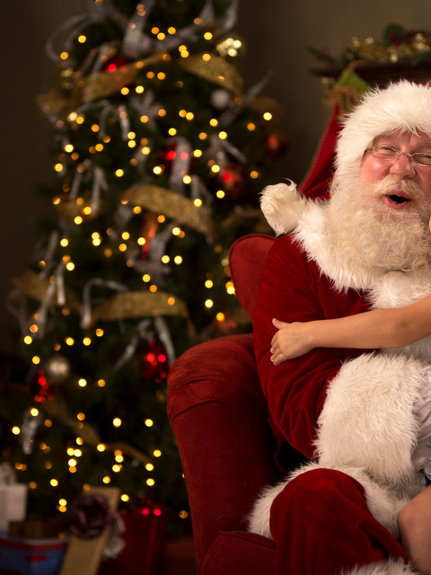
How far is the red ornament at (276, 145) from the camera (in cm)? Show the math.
Opposite edges: (275, 132), (275, 159)
Physical size ≈ 13.1 cm
Size in the image = 159 - 132 = 27 px
Focal length ≈ 760 px
Depth = focal length × physical size / size in the image = 760 × 13.1 / 27 = 368.7 cm
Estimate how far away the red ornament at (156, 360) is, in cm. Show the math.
Opposite edges: (154, 340), (154, 381)
Physical size ≈ 17.8 cm
Size in the image = 381 - 340 = 41 px
Depth = focal length × physical size / size in the image = 760 × 17.8 / 41 = 330.0 cm
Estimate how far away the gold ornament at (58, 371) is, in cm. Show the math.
Opposite edges: (57, 355), (57, 384)
Physical size ≈ 12.6 cm
Size in the image = 384 - 355 = 29 px
Depth = focal length × physical size / size in the image = 760 × 12.6 / 29 = 330.2 cm
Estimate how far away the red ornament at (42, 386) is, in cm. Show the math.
Opposite edges: (38, 369), (47, 401)
Physical size ≈ 14.7 cm
Size in the image = √((47 - 38)² + (401 - 369)²) = 33 px
Depth = focal length × physical size / size in the image = 760 × 14.7 / 33 = 338.5 cm
